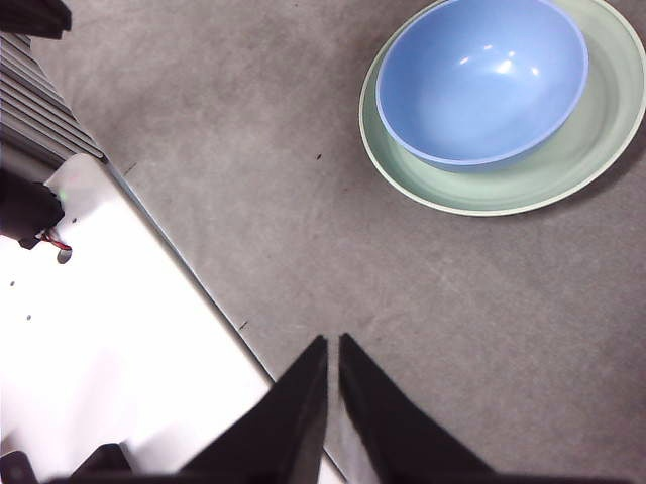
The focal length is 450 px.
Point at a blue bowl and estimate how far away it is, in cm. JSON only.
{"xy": [480, 80], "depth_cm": 36.1}
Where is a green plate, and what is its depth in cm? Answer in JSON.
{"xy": [600, 130], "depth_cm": 31.9}
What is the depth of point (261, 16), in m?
0.479
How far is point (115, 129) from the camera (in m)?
0.500
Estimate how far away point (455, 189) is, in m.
0.338
